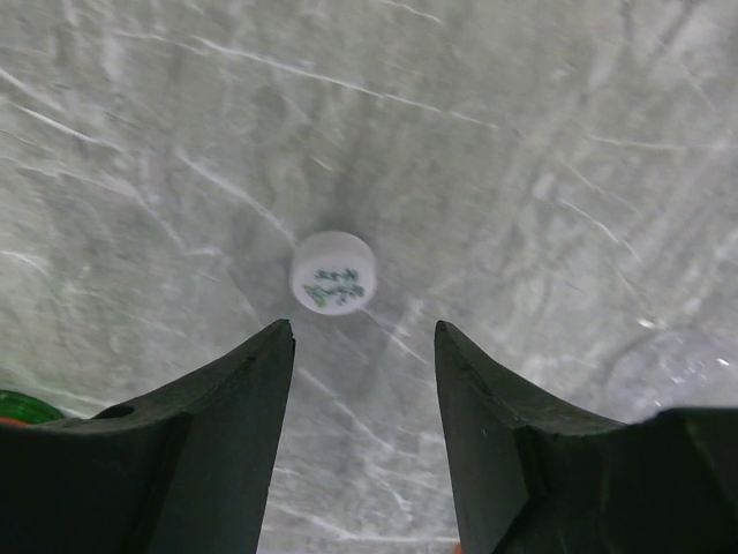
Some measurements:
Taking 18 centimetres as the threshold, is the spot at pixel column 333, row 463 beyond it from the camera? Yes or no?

Yes

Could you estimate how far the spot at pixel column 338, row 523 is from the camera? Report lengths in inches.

Roughly 11.6 inches.

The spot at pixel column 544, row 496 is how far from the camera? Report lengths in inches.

Roughly 2.2 inches.

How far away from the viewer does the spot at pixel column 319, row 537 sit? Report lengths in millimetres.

It's about 306 millimetres away.

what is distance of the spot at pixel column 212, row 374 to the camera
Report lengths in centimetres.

Somewhere near 9.6 centimetres.

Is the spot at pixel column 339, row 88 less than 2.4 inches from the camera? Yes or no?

No

